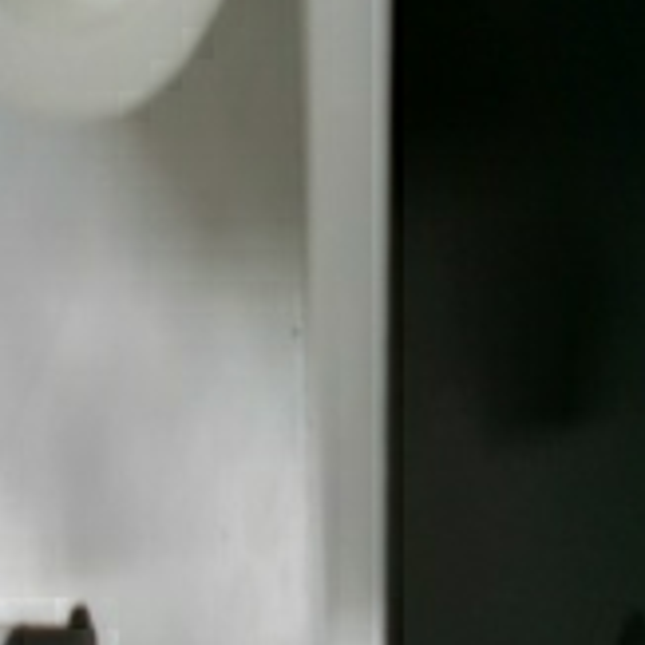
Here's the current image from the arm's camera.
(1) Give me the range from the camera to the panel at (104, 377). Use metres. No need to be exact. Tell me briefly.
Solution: The estimated depth of the panel at (104, 377) from the camera is 0.09 m.
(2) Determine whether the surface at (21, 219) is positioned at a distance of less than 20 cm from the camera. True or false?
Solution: True.
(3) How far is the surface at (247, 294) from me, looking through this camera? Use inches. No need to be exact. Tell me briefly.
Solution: In this image, the depth of the surface at (247, 294) is roughly 4 in.
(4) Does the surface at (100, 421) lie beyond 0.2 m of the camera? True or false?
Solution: False.
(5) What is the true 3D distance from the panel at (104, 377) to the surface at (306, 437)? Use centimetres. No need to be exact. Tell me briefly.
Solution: A string stretched from the panel at (104, 377) to the surface at (306, 437) would measure 3 cm.
